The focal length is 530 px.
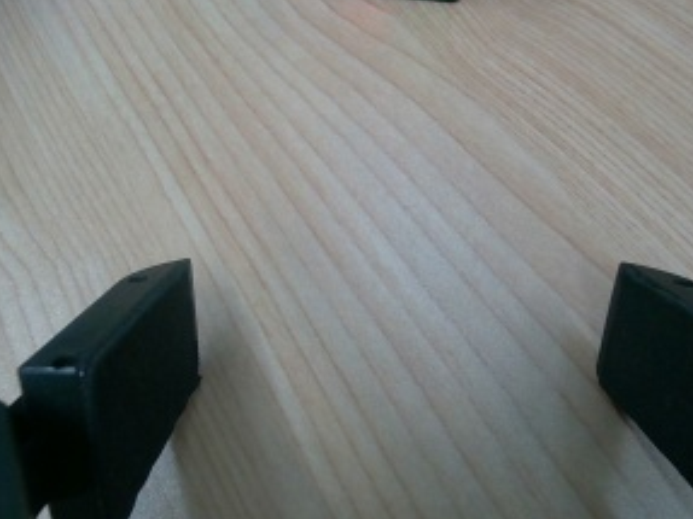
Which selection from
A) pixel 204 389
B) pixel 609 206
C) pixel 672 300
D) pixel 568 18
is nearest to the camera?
pixel 672 300

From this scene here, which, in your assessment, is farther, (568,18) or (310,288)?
(568,18)

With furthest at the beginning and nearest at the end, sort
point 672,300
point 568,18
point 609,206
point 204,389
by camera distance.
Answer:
1. point 568,18
2. point 609,206
3. point 204,389
4. point 672,300

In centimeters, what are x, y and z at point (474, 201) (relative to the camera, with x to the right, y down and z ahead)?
(2.9, -1.3, 12.0)

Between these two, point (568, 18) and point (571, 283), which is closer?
point (571, 283)

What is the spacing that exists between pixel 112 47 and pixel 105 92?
1.7 centimetres

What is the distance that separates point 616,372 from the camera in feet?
0.28

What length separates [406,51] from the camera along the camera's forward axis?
14.4cm

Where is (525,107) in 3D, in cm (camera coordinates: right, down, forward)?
(4.5, -3.9, 13.4)

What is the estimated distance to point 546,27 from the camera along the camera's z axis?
0.15 metres

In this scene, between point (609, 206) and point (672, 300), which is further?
point (609, 206)

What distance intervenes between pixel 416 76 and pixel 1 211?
106 millimetres

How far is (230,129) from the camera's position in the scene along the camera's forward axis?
0.427ft

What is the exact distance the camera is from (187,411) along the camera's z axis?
97 millimetres

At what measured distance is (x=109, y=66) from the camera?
141 mm

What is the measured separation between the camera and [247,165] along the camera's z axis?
12.5 centimetres

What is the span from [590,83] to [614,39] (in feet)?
0.07

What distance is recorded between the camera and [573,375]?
0.10 metres

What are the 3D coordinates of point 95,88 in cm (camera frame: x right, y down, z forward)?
(-6.6, -4.5, 13.7)

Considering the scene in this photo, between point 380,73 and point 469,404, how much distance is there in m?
0.09

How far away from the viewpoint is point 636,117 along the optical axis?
0.434ft

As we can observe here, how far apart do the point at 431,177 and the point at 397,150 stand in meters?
0.01
